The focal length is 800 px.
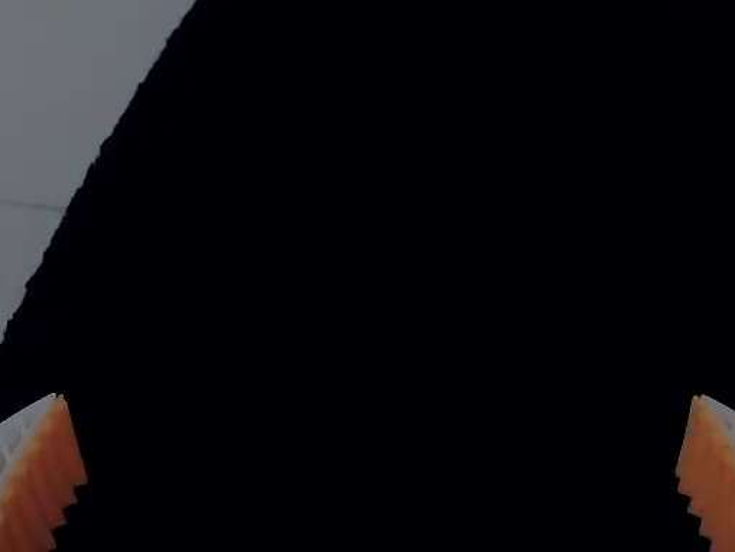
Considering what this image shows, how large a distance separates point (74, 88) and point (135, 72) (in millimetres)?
34

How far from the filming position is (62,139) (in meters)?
0.357

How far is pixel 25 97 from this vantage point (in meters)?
0.379

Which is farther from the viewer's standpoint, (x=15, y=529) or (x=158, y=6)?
(x=158, y=6)

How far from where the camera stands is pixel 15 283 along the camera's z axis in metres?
0.306

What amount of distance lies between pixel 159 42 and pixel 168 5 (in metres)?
0.039

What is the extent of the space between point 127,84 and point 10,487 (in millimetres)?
317

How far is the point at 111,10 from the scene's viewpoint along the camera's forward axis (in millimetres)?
424

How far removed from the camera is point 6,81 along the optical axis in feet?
1.274

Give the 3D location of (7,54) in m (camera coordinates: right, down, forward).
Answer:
(-0.213, -0.131, 0.405)

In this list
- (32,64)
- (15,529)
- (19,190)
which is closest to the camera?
(15,529)

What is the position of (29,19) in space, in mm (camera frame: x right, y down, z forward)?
(-211, -159, 426)

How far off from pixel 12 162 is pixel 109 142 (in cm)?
6.1

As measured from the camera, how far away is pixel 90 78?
0.384 m

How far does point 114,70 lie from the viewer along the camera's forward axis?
0.388 metres

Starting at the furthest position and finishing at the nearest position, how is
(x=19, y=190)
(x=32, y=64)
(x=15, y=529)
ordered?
1. (x=32, y=64)
2. (x=19, y=190)
3. (x=15, y=529)

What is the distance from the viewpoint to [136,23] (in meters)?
0.414

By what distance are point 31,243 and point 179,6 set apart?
0.584 ft

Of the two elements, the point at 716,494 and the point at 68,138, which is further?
the point at 68,138

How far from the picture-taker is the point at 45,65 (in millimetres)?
394

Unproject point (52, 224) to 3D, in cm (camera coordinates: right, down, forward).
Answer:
(-13.9, -2.3, 32.5)

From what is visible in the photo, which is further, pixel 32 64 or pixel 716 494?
pixel 32 64

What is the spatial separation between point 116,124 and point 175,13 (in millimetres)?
111
